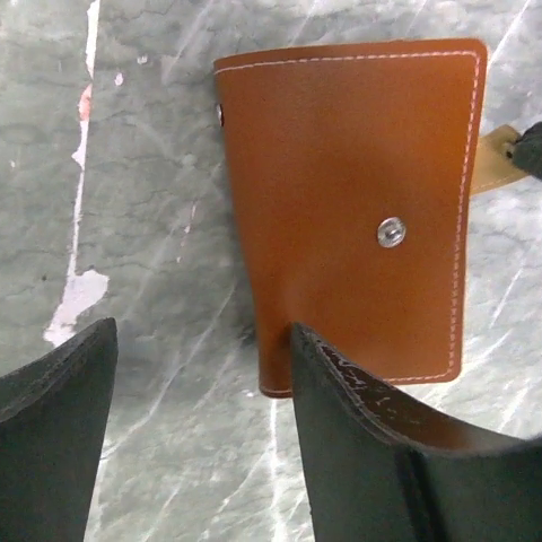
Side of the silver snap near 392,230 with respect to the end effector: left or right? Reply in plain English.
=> Right, as far as I can tell.
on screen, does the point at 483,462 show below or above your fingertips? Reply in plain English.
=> The point at 483,462 appears below the fingertips in the photo.
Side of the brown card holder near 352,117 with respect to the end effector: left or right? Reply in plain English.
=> Right, as far as I can tell.
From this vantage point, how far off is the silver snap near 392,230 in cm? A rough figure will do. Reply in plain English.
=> It's roughly 15cm from the lens.
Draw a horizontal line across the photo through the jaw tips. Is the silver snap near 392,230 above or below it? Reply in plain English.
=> The silver snap near 392,230 appears above the jaw tips in the photo.
